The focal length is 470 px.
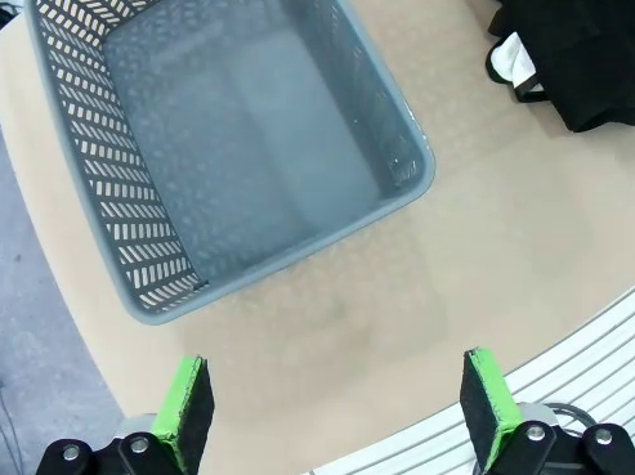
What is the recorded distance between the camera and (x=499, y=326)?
0.396 m

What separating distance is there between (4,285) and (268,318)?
144.0 centimetres

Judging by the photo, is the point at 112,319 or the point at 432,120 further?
the point at 112,319

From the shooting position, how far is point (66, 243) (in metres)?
0.427

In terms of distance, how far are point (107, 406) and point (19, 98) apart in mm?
1227

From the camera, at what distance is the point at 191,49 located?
409mm

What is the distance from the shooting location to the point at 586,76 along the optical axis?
32.1cm

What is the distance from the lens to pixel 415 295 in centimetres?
40.2

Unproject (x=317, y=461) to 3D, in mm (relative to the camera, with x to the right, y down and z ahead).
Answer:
(0, 215, 412)

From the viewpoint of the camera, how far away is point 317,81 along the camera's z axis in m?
0.400

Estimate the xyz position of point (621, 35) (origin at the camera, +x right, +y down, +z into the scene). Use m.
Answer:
(0.260, -0.169, 0.310)

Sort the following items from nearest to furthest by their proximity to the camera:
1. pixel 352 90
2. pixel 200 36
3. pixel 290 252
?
pixel 290 252 → pixel 352 90 → pixel 200 36

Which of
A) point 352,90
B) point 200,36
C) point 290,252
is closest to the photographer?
point 290,252

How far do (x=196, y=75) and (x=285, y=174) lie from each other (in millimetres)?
129

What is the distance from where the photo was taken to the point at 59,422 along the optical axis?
1.379 metres

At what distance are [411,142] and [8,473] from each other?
2001 mm

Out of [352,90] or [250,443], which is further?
[250,443]

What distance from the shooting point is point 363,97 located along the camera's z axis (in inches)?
13.80

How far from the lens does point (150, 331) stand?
422mm

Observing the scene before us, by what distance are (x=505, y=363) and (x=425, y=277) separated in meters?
0.114

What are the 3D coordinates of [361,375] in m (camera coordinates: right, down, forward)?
(0.039, 0.125, 0.407)

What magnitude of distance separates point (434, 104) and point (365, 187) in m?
0.099

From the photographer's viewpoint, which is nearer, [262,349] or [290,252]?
[290,252]
